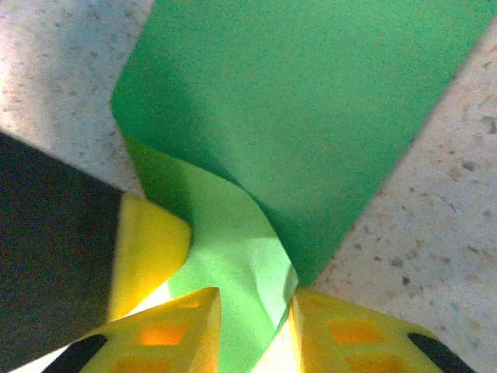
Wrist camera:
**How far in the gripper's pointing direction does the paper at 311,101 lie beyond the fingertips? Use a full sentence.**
Only counting the approach direction, the paper at 311,101 is forward of the fingertip plane by 2.5 cm.

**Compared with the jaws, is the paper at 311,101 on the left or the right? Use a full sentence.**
The lateral correction needed for the paper at 311,101 is to the right.

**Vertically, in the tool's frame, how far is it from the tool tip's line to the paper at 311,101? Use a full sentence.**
For the arm to point straight at the paper at 311,101, its up/down shift in the gripper's own frame is 5.6 cm up.

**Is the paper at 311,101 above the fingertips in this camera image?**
Yes.

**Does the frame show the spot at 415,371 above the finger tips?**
No.

